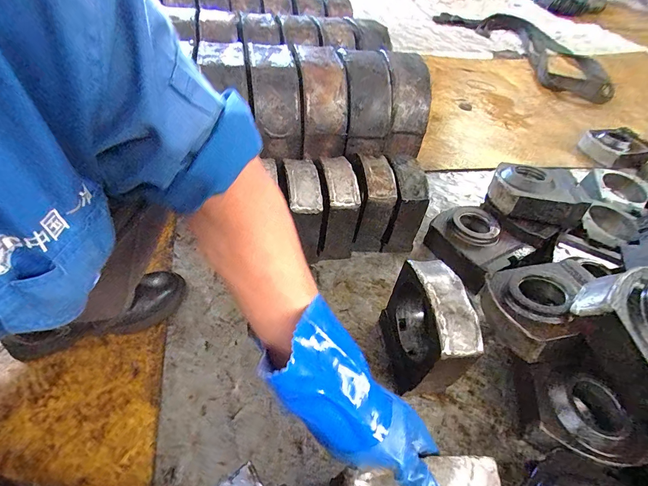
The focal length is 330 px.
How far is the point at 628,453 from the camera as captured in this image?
0.466m

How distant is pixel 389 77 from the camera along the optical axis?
0.679 metres

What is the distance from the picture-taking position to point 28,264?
22.6 cm

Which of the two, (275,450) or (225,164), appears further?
(275,450)

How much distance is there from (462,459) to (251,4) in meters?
1.214

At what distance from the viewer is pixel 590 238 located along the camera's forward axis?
762 mm

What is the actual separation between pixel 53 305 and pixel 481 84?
1.635m

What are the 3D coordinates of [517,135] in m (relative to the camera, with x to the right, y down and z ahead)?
(0.698, -0.388, 1.192)

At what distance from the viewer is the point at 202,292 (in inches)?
25.01

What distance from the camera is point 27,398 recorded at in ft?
1.631

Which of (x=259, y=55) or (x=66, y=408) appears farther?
(x=259, y=55)

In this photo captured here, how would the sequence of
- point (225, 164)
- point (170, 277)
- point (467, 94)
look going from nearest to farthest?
point (225, 164), point (170, 277), point (467, 94)

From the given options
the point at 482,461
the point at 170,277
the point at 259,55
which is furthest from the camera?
the point at 259,55

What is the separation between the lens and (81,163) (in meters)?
0.250

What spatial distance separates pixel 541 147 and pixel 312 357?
1290mm

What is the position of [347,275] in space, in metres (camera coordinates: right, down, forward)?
(0.049, 0.070, 0.702)

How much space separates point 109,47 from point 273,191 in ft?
0.508

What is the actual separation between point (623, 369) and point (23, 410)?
87.9cm

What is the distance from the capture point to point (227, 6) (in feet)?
3.342

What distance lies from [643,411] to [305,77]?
2.542 ft

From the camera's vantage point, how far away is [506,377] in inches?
22.91

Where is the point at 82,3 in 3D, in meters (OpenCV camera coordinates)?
(-0.133, -0.132, 0.182)
